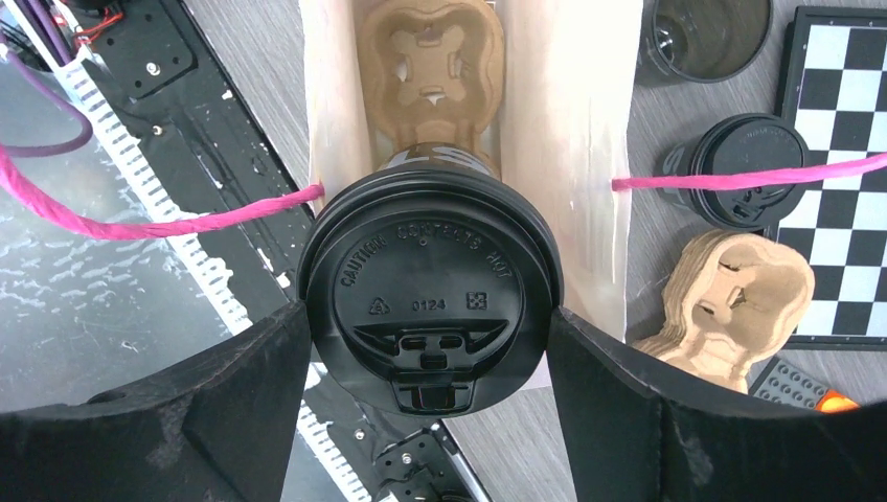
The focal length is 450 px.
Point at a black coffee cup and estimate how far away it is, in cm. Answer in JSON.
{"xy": [432, 281], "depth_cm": 13.6}
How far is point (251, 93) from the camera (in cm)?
41.2
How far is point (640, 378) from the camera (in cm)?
8.3
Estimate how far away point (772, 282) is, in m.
0.406
